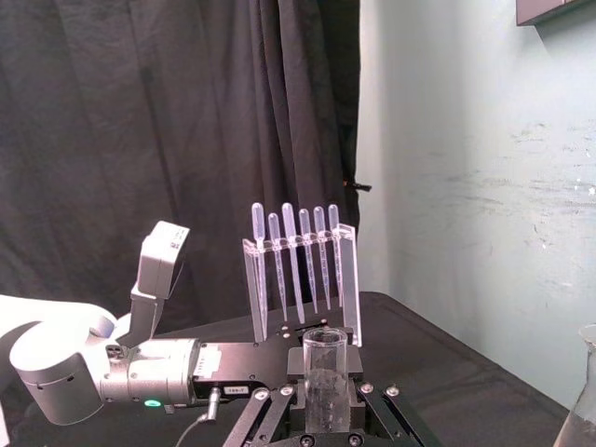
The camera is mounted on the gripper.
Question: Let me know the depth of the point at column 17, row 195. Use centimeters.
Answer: 109.2

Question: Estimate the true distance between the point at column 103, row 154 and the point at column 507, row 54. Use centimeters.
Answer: 107.8

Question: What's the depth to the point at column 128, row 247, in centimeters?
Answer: 115.4

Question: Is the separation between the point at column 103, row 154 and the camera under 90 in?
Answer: Yes

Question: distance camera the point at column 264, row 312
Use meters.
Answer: 0.541

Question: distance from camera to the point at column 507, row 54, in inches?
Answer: 28.5

